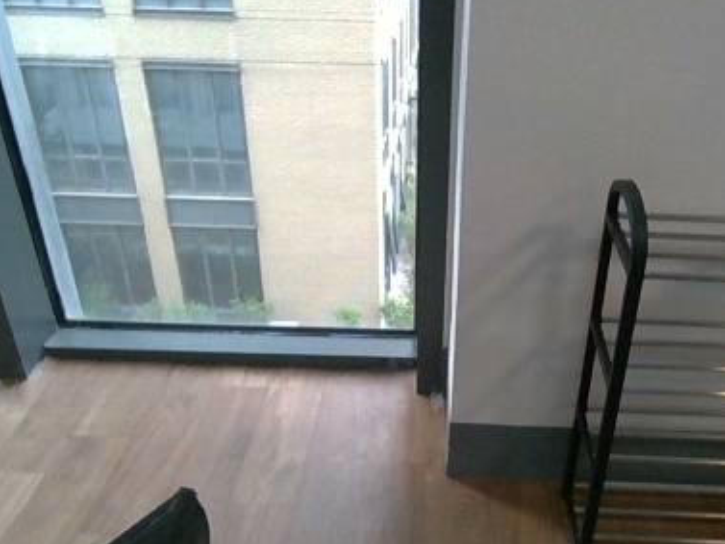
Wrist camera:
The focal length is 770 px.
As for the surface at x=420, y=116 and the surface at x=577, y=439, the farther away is the surface at x=420, y=116.
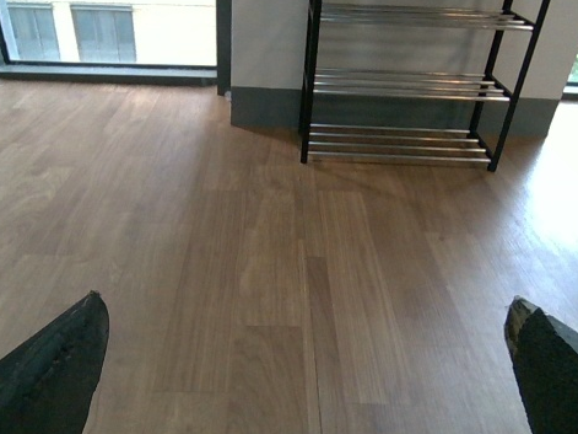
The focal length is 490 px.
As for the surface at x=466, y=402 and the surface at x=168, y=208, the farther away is the surface at x=168, y=208.
